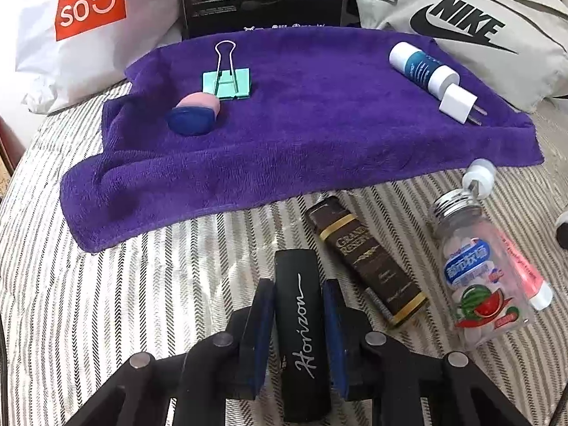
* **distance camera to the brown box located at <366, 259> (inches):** 5.1
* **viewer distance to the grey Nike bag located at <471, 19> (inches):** 8.6
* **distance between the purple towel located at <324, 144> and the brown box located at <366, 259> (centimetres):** 6.2
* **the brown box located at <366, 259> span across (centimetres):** 2.2
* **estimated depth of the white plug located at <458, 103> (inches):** 7.9
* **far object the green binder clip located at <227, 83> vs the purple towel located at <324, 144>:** green binder clip
